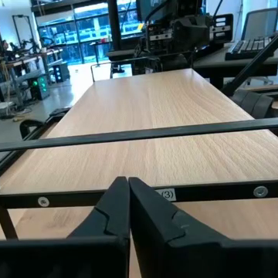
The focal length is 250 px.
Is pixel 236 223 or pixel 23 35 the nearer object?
pixel 236 223

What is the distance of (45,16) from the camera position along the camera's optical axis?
427.7 cm

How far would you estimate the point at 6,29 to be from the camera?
4535 millimetres

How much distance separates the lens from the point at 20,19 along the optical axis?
4.372 meters

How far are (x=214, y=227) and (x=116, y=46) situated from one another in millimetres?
1099

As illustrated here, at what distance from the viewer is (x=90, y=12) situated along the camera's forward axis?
4.101m

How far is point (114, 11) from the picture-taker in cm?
117.6

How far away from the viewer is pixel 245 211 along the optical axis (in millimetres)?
341

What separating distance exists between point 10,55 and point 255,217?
4.849 meters

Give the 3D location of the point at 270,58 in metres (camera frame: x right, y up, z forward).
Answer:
(0.440, 0.271, 0.913)

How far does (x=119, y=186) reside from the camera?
0.308 feet

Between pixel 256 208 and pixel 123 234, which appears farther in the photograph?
pixel 256 208

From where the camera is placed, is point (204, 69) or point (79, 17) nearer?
point (204, 69)

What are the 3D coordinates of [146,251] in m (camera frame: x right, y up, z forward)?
(0.002, -0.035, 0.077)

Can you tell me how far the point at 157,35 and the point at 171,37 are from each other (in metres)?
0.031

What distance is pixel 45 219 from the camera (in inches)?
13.74

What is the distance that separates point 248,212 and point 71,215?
0.238 metres
